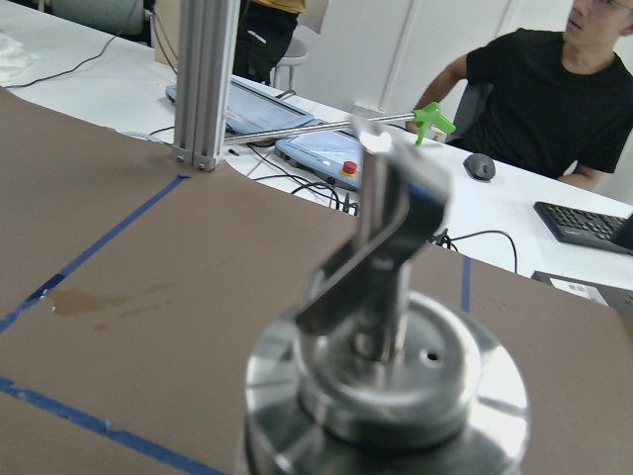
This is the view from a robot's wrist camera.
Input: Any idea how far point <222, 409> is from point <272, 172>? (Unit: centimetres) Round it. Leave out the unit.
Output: 60
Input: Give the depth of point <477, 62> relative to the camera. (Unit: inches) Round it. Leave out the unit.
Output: 55
